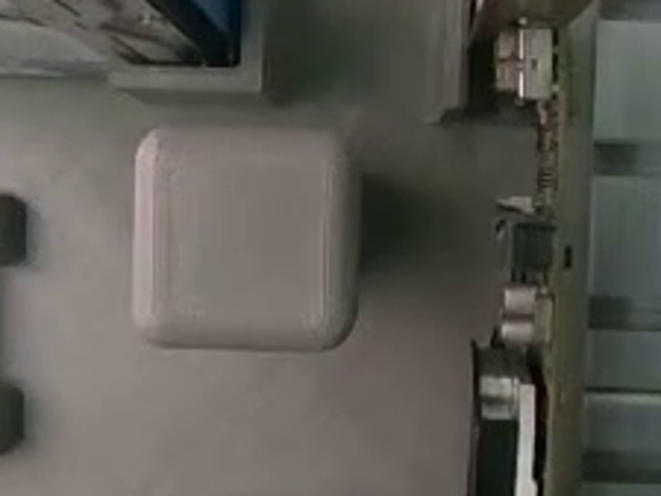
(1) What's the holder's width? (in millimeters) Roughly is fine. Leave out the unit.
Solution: 29
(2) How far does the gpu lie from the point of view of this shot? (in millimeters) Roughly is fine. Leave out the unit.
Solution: 217
